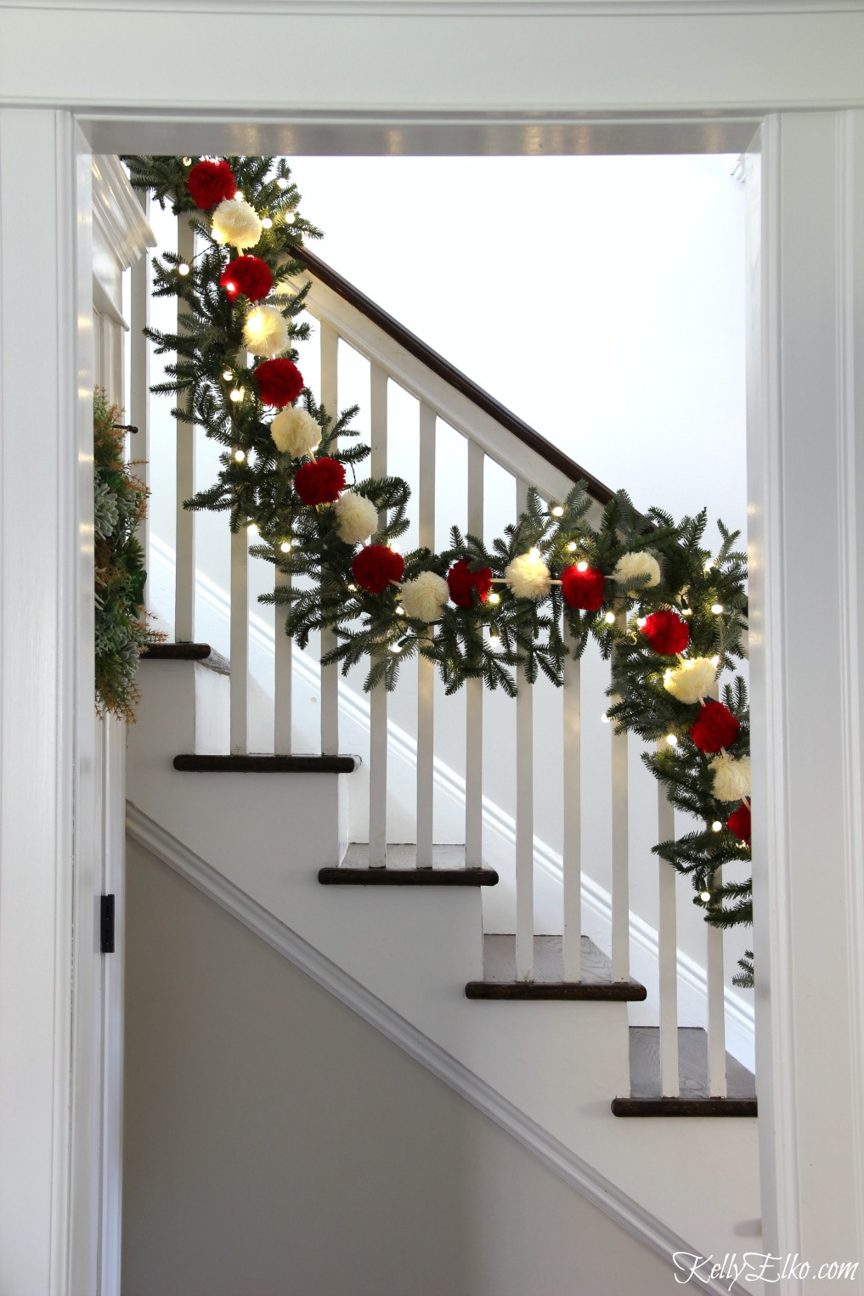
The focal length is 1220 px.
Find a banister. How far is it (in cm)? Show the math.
Location: (450, 374)
Edges: (295, 250), (608, 499)
Size in pixels = √((608 - 295)² + (499 - 250)²) = 400 px
Real size ≈ 68.5 cm
Distance from the camera = focal length × real size / size in pixels = 1220 × 68.5 / 400 = 208.9 cm
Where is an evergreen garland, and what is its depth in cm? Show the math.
Location: (501, 609)
Edges: (131, 175), (748, 797)
Size in pixels = √((748 - 131)² + (797 - 175)²) = 876 px
Real size ≈ 142.1 cm
Distance from the camera = focal length × real size / size in pixels = 1220 × 142.1 / 876 = 197.9 cm
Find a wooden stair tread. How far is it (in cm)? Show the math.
Location: (266, 763)
Edges: (174, 763), (359, 763)
Size in pixels = 359 - 174 = 185 px
Real size ≈ 31.4 cm
Distance from the camera = focal length × real size / size in pixels = 1220 × 31.4 / 185 = 207.1 cm
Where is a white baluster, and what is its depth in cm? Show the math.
Location: (381, 691)
Edges: (376, 364), (376, 866)
Size in pixels = 866 - 364 = 502 px
Real size ≈ 85.2 cm
Distance from the camera = focal length × real size / size in pixels = 1220 × 85.2 / 502 = 207.1 cm
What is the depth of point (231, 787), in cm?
208.7
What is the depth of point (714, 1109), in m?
1.98
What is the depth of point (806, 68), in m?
1.45
